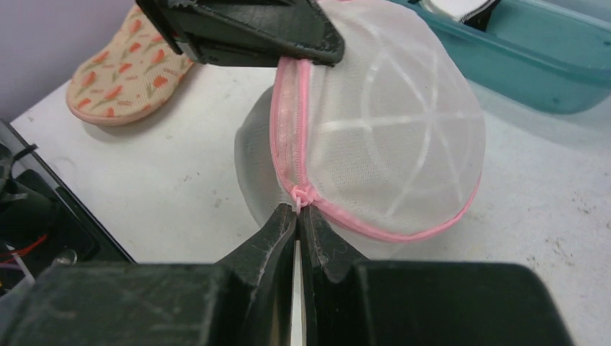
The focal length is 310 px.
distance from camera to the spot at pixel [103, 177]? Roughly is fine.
Around 43cm.
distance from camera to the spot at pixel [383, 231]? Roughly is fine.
Around 16cm.
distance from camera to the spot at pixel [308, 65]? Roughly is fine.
Around 15cm.
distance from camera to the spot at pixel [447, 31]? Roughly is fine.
Around 36cm.
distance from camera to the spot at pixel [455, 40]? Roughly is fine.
Around 37cm.
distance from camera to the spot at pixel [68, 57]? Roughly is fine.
Around 58cm.
